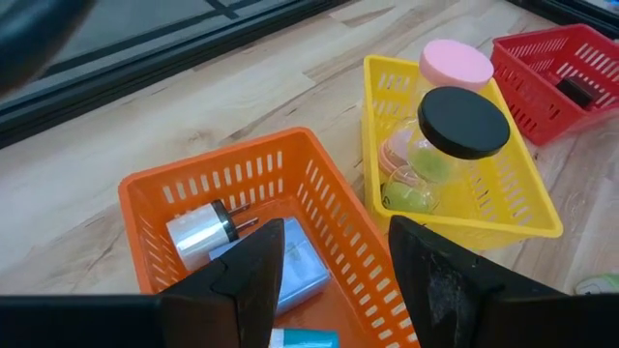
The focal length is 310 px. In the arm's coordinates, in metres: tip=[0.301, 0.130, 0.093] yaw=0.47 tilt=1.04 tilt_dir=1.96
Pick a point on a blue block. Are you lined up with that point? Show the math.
Blue block: pixel (294, 268)
Spot straight below the gripper: (307, 314)
Error right in the image ≈ -0.011 m
Error up in the image ≈ 0.017 m
Image right, in the arm's axes = (cos(yaw), sin(yaw)) = (cos(0.47), sin(0.47)) = (0.892, 0.453)
Image up, in the arm's axes = (-sin(yaw), cos(yaw)) = (-0.453, 0.892)
Move = error right × image right + error up × image up = -0.011 × (0.892, 0.453) + 0.017 × (-0.453, 0.892) = (-0.018, 0.010) m
Goal = tip + move = (0.301, 0.130) + (-0.018, 0.010) = (0.283, 0.140) m
Length of the move = √((-0.018)² + 0.010²) = 0.021 m
Lined up (within 0.02 m)? 0.021 ≥ 0.02, so no
